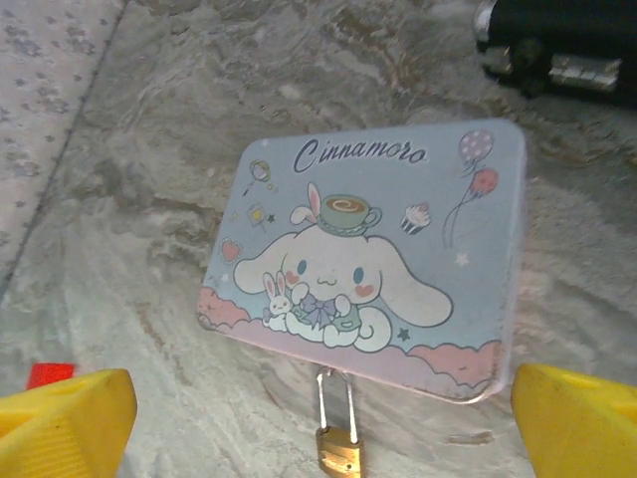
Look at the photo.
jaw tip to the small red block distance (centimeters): 42.2
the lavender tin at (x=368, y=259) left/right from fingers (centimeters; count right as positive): 2.4
